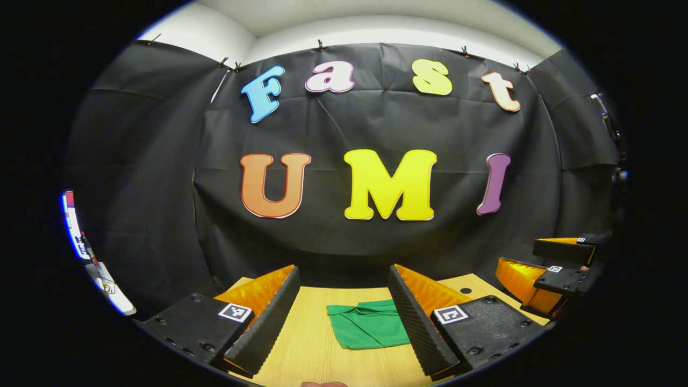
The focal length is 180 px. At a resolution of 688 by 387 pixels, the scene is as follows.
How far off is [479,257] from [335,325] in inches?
27.40

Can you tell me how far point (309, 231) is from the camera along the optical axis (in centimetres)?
59.1

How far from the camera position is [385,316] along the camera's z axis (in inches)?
16.98

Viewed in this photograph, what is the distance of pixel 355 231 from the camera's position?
23.36 inches

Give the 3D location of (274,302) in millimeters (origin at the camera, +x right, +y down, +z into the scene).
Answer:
(-43, 76, 83)

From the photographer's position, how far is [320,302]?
1.702ft

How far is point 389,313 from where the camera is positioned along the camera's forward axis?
0.450 metres

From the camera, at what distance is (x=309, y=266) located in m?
0.608

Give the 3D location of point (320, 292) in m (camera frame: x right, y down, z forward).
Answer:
(-0.092, 0.441, 0.583)

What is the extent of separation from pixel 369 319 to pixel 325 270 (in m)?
0.277

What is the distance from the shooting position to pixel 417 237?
22.99 inches

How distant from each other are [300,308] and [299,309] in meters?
0.012

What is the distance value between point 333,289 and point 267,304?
64.7 centimetres

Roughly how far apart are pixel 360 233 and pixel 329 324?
1.247 ft

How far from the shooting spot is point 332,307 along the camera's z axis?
482mm

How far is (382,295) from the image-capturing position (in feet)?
1.864

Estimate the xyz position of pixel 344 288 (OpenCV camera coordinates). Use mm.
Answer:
(4, 441, 625)

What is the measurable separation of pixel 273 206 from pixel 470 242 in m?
0.846
